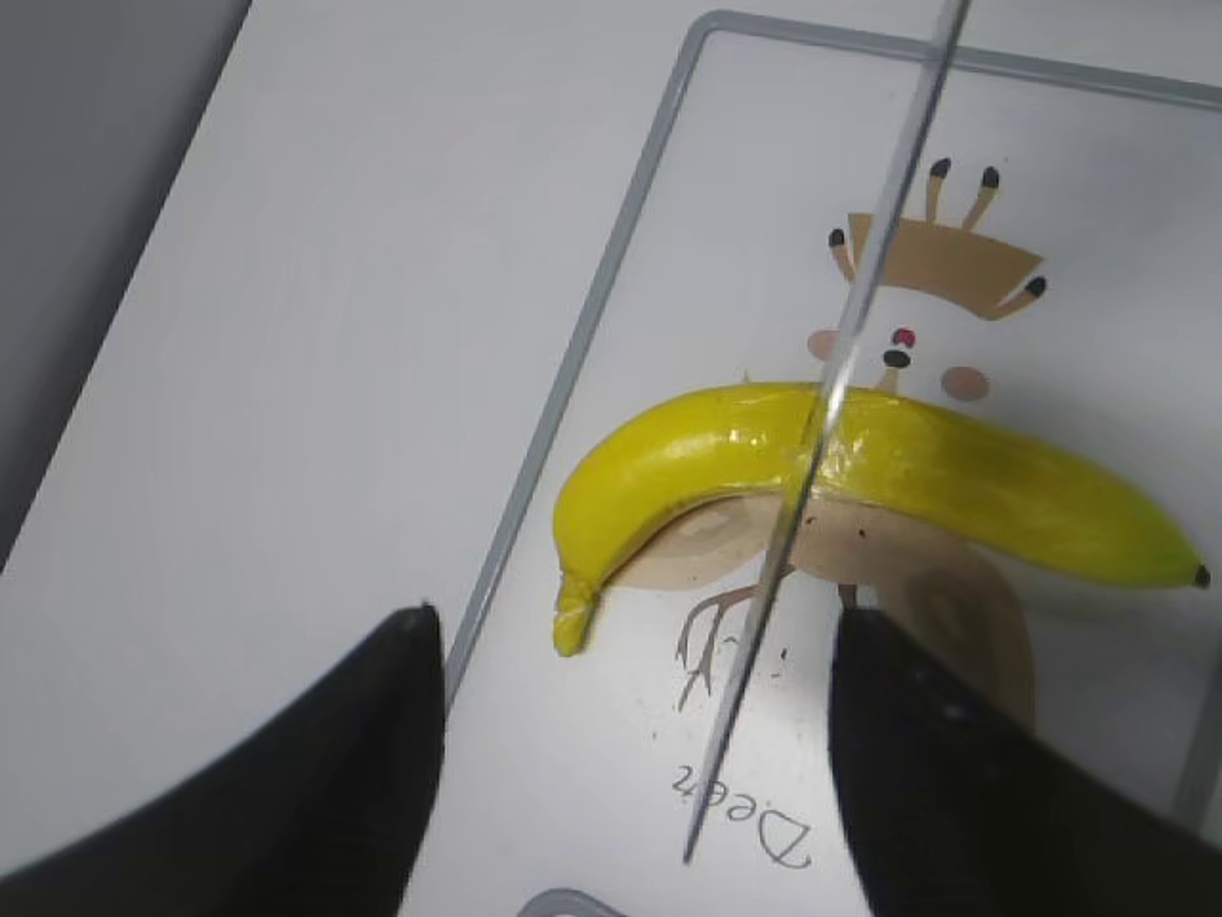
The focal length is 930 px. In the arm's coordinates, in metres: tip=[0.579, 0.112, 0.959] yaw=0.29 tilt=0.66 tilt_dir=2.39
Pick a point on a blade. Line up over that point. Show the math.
Blade: pixel (821, 423)
Going straight down, the gripper lands at: (841, 650)
Offset right in the image ≈ 0.002 m
Offset up in the image ≈ 0.065 m
Image right, in the arm's axes = (cos(yaw), sin(yaw)) = (cos(0.29), sin(0.29)) = (0.958, 0.286)
Image up, in the arm's axes = (-sin(yaw), cos(yaw)) = (-0.286, 0.958)
Move = offset right × image right + offset up × image up = 0.002 × (0.958, 0.286) + 0.065 × (-0.286, 0.958) = (-0.017, 0.063) m
Goal = tip + move = (0.579, 0.112) + (-0.017, 0.063) = (0.562, 0.175) m
Length of the move = √((-0.017)² + 0.063²) = 0.065 m
Already lined up (within 0.02 m)? 0.065 ≥ 0.02, so no
